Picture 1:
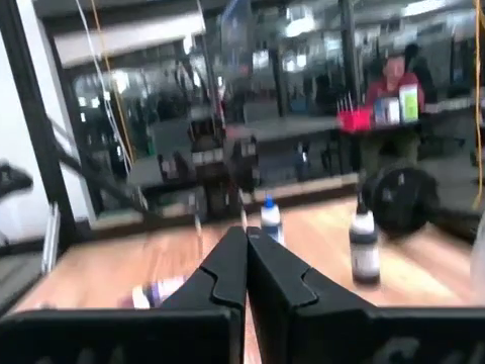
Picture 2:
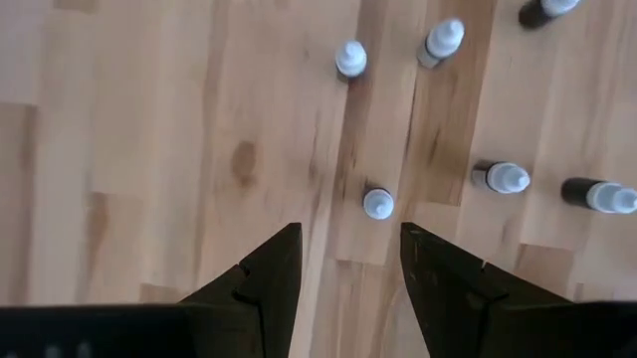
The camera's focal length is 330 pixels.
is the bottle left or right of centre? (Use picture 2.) Right.
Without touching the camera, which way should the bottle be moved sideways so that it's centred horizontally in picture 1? Left.
